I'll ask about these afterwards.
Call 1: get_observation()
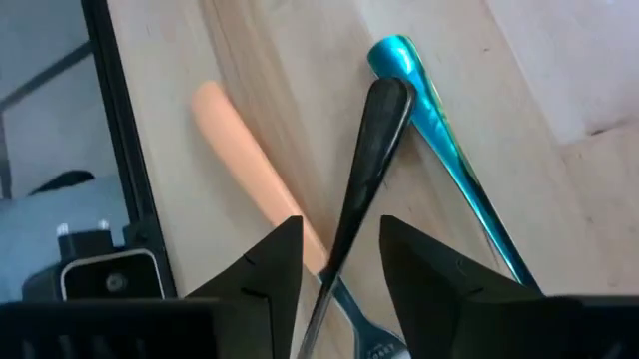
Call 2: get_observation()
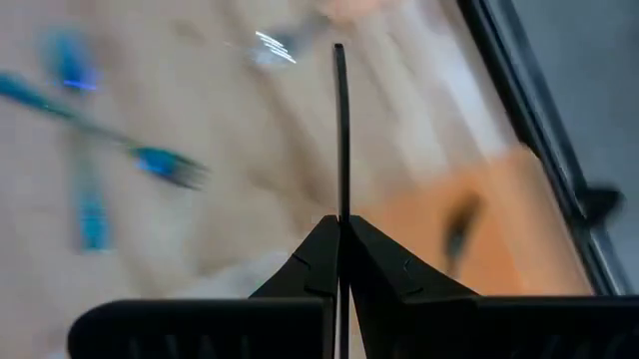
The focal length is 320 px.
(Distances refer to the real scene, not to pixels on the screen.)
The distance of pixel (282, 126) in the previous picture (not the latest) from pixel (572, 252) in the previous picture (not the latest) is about thirteen centimetres.
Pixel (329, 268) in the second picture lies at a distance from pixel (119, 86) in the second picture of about twenty-seven centimetres.
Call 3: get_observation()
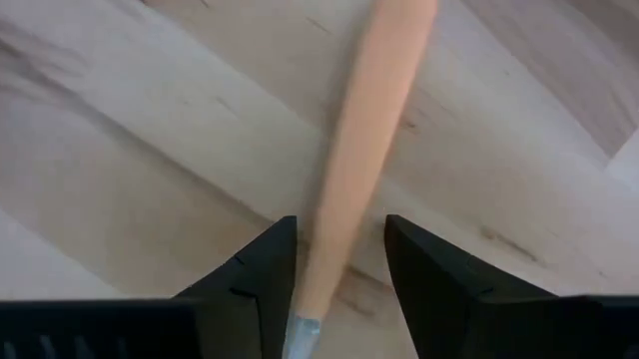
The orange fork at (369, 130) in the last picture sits eleven centimetres from the camera.
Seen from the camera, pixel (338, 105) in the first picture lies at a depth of fifteen centimetres.
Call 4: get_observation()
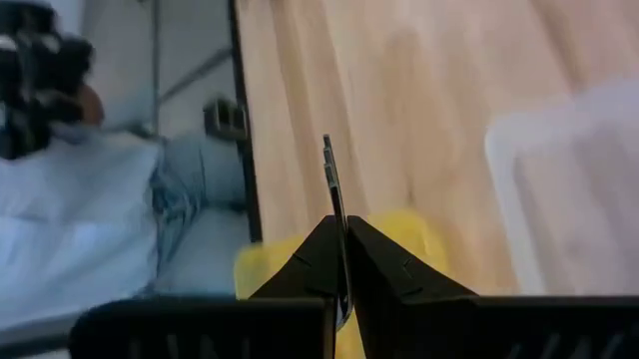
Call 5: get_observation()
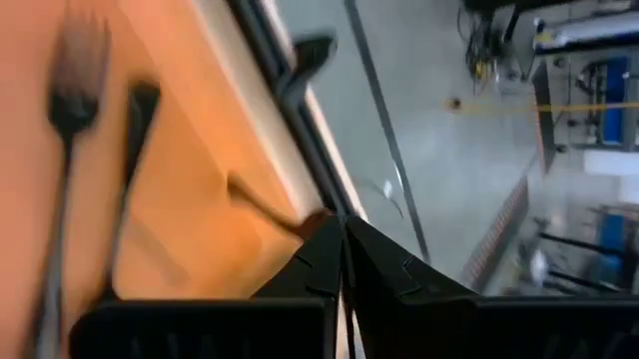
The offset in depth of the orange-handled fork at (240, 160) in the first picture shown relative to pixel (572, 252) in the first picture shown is four centimetres.
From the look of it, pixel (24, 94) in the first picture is twenty-three centimetres from the camera.
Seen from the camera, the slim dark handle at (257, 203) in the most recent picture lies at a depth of twenty-eight centimetres.
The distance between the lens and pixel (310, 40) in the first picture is sixteen centimetres.
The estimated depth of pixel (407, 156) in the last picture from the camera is one hundred ninety-six centimetres.
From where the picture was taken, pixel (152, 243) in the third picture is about twelve centimetres away.
